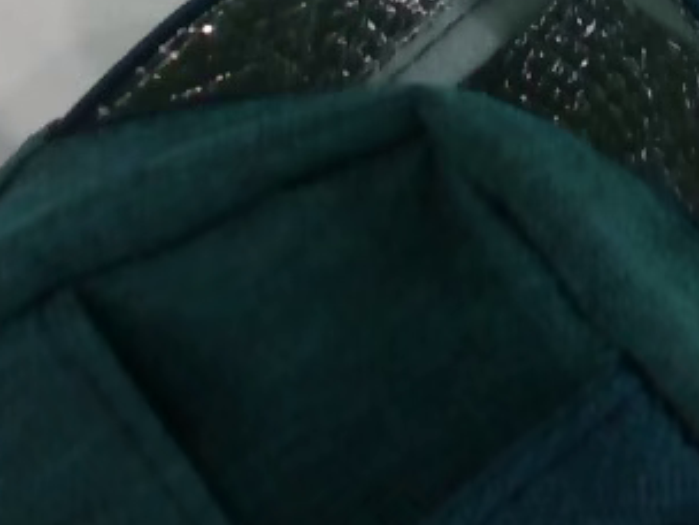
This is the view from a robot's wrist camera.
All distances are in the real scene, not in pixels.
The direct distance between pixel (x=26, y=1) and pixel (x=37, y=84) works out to 2.4 centimetres.
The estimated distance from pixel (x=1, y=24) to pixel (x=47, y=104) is 2.4 centimetres.
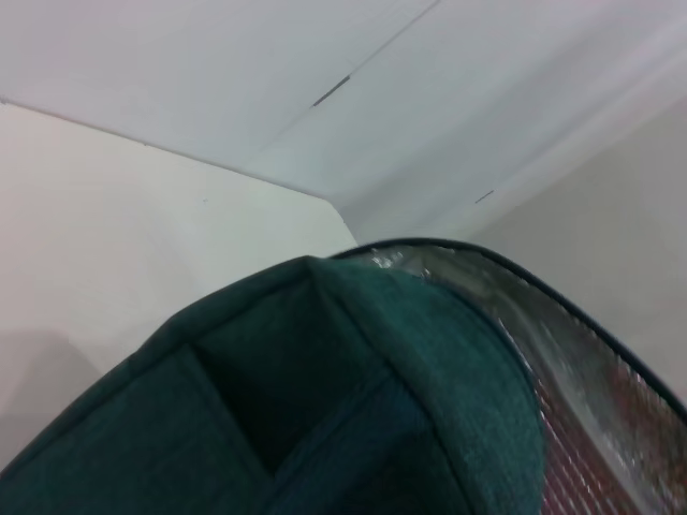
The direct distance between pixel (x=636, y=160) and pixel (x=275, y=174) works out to 110.0 centimetres.
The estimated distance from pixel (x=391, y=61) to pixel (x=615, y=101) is 69.0 centimetres.
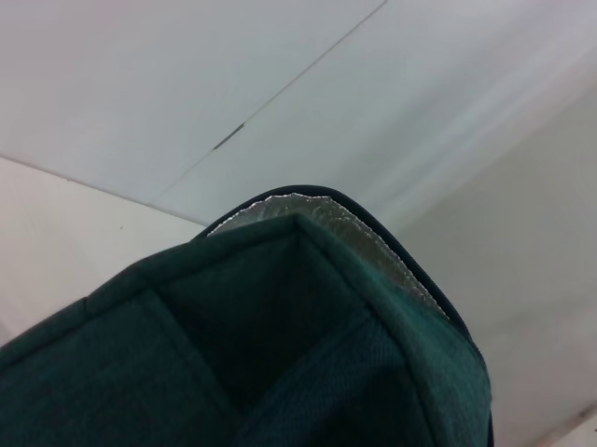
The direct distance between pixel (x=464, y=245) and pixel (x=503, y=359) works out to 32.5 centimetres.
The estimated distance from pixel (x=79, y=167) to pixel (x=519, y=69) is 79.7 centimetres.
